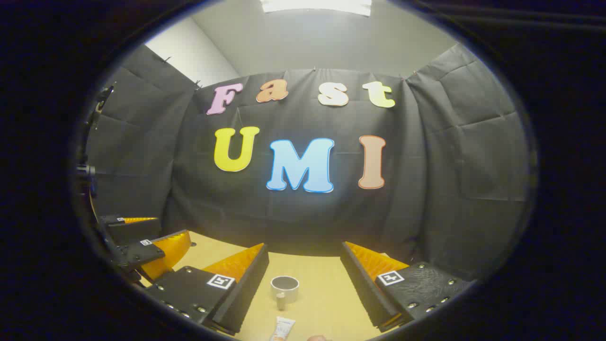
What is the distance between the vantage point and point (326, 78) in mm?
904

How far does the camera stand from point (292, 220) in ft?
2.376

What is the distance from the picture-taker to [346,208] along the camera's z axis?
2.338 ft

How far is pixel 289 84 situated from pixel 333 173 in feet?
2.545

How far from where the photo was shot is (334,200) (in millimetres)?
721

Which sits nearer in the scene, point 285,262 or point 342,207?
point 285,262

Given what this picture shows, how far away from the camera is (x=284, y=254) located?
0.642 m

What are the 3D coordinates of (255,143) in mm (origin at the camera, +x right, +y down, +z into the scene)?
(-272, -200, 820)

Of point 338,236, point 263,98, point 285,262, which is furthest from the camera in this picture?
point 263,98

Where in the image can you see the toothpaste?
(282, 328)

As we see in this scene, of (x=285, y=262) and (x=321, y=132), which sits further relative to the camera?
(x=321, y=132)

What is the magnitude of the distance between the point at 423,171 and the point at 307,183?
69.2cm

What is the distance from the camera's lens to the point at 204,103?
884mm

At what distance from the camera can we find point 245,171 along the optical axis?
788mm

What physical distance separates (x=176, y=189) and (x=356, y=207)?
1139mm

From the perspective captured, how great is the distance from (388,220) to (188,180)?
1.218m

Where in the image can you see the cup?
(284,288)

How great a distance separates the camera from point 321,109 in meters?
0.832

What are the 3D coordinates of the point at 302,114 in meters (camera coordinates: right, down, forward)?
(-0.008, -0.401, 0.835)
